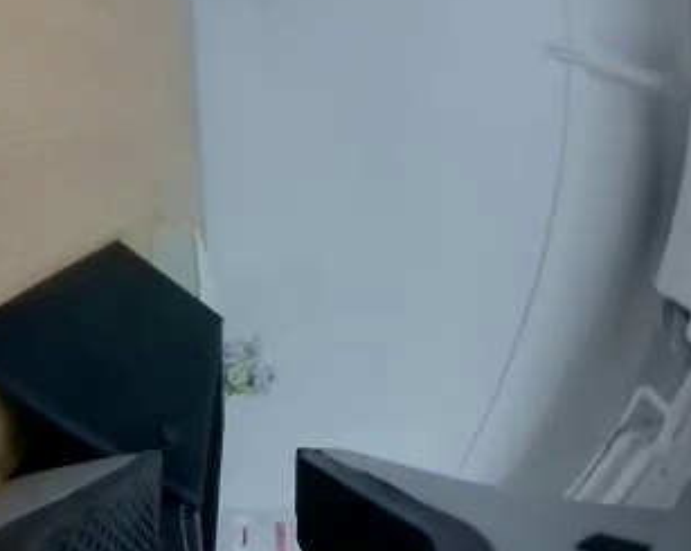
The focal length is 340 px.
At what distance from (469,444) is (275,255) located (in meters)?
1.51

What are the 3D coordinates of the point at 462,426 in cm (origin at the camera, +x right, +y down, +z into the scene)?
(62.8, 75.3, 172.8)

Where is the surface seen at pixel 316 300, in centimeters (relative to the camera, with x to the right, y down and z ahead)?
(-10.1, 8.8, 122.7)

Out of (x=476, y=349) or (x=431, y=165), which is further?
(x=476, y=349)

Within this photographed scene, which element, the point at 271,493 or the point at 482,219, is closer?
the point at 482,219

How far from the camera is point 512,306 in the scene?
1.51 m

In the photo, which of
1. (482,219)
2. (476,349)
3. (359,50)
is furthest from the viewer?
(476,349)

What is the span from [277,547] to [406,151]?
1.94 m

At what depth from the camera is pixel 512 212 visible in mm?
1344

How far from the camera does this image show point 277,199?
1.06 m

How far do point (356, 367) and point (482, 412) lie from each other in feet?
2.68

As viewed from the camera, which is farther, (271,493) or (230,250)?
(271,493)

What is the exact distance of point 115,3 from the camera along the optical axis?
22.2 centimetres

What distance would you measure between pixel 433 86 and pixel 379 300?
0.76m

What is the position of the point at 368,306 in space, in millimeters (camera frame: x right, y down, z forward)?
(85, 116, 1299)

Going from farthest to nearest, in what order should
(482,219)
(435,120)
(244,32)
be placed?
(482,219)
(435,120)
(244,32)

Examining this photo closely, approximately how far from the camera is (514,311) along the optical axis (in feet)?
5.02

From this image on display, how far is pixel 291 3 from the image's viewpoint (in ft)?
2.84

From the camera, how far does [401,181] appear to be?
116.5 centimetres

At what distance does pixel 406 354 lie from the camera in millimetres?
1437

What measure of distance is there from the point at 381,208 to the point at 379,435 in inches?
41.76

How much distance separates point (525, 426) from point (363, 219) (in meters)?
1.61

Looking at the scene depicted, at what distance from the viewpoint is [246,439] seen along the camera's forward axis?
1.39 m
